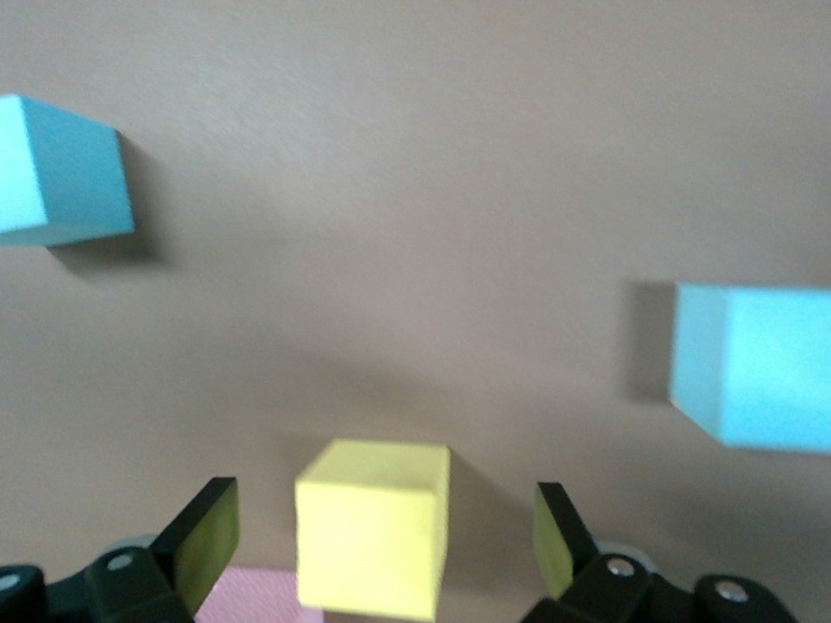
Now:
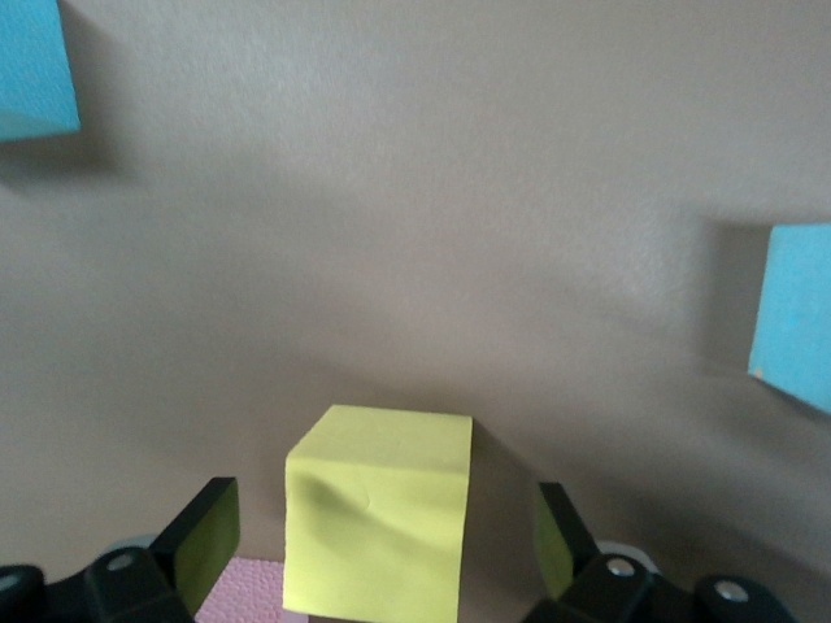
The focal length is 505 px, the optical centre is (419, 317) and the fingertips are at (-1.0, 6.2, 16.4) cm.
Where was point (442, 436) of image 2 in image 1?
[422, 463]
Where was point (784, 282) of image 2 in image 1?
[686, 330]
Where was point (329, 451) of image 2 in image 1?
[330, 478]
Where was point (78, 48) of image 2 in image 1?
[133, 171]
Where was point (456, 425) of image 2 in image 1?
[434, 453]
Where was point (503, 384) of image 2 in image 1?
[471, 418]
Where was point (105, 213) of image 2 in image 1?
[153, 293]
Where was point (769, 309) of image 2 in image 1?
[679, 351]
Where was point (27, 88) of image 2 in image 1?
[93, 203]
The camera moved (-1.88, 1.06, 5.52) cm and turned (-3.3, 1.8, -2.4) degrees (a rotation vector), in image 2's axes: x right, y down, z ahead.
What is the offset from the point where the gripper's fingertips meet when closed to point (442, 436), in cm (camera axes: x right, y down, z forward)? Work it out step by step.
Same point in image 1: (422, 463)
Lens distortion: small
Corrected for the turn = (422, 463) rotated by (3.3, -1.8, 2.4) degrees = (401, 432)
Shift in x = 401 - 442 = -41 px
Pixels from centre = 401 - 419 = -18 px
Depth = (focal length * move right - pixels from centre * move ahead) / shift = (505 * (-1.88) - (-18) * 5.52) / (-41) = (-949.4 - (-99.36)) / (-41) = -850.04 / (-41) = 20.7 cm
Right of the camera = (x - centre x) * depth / focal length = (442 - 419) * 20.7 / 505 = 0.9 cm
Down from the camera = (y - centre y) * depth / focal length = (436 - 317) * 20.7 / 505 = 4.9 cm
From the fingertips = (right, down, depth) - fingertips = (0.9, 4.9, 20.7) - (-1.0, 6.2, 16.4) = (1.9, -1.3, 4.3) cm
Is that point where the fingertips would close? no
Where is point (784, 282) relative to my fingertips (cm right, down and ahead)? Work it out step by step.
Same point in image 1: (686, 330)
Lens distortion: small
Corrected for the turn = (686, 330) rotated by (3.3, -1.8, 2.4) degrees = (666, 312)
Shift in x = 666 - 784 = -118 px
Pixels from centre = 666 - 419 = 247 px
Depth = (focal length * move right - pixels from centre * move ahead) / shift = (505 * (-1.88) - 247 * 5.52) / (-118) = (-949.4 - 1363.44) / (-118) = -2312.84 / (-118) = 19.6 cm
Right of the camera ~ 14.4 cm
Down from the camera ~ -1.4 cm
From the fingertips = (right, down, depth) - fingertips = (14.4, -1.4, 19.6) - (-1.0, 6.2, 16.4) = (15.4, -7.6, 3.2) cm
Is that point where the fingertips would close? no
